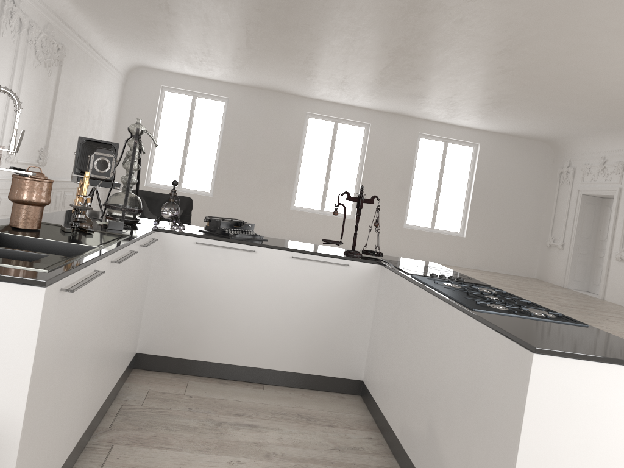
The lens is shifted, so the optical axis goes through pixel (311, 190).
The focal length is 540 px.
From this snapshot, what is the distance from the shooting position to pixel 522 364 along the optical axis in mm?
1720

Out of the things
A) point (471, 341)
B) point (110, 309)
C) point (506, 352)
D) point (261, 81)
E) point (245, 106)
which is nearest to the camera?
point (506, 352)

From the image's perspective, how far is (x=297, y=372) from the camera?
3.47m

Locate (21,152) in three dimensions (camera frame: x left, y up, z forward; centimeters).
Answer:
(443, 59, 822)

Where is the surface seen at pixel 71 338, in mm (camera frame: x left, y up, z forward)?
(818, -502, 1832)

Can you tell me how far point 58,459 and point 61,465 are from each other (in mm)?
71

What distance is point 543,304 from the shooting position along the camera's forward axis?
9.65 m

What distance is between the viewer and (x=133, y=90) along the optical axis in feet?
45.1

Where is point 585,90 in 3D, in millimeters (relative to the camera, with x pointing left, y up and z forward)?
(-4721, 1735, 9306)

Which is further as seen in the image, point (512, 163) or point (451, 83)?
point (512, 163)

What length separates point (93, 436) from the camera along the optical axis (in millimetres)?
2448

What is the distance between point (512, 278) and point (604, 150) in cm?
386

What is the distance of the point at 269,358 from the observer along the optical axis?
3449 mm

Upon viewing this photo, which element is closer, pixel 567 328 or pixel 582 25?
pixel 567 328

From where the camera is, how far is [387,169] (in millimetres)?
14581

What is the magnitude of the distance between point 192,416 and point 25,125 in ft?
22.6

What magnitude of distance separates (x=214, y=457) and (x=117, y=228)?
4.16ft

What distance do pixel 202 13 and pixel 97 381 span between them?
7.17 m

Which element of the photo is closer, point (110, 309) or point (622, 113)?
point (110, 309)

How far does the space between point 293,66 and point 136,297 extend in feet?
28.3

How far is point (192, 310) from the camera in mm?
3386

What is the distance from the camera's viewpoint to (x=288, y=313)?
3.46 metres

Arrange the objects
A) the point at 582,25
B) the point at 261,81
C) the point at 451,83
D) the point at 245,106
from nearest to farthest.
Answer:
1. the point at 582,25
2. the point at 451,83
3. the point at 261,81
4. the point at 245,106
